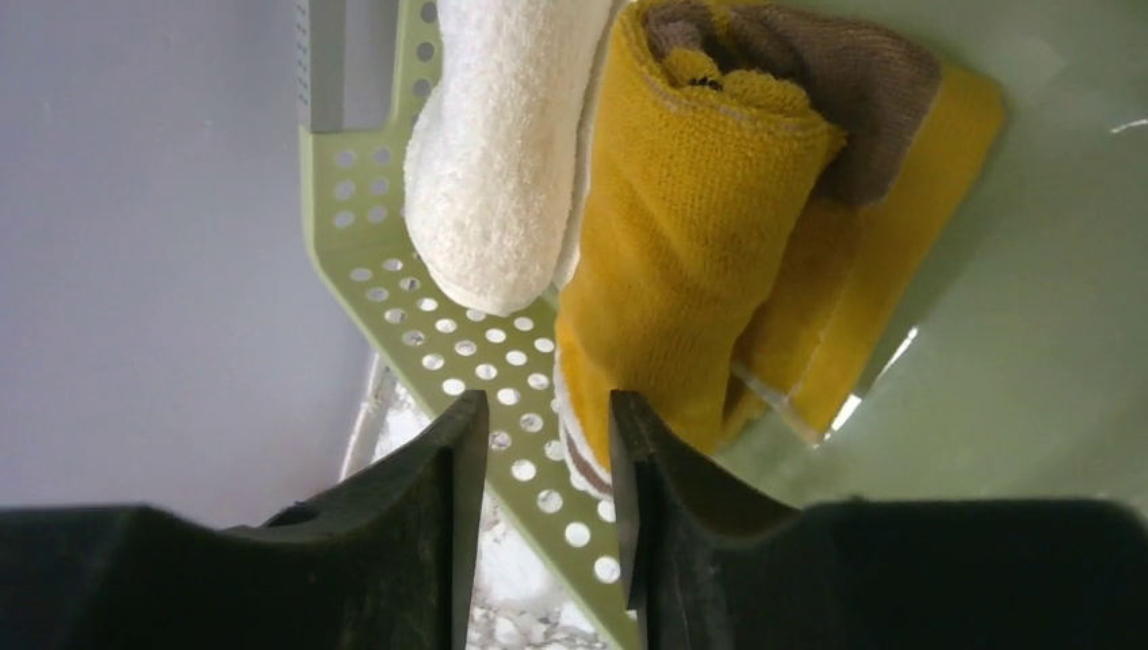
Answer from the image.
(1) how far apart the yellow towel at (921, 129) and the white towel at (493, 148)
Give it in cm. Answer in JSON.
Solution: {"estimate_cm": 12.0}
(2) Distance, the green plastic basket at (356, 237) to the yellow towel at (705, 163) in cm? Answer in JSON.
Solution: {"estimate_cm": 19.3}
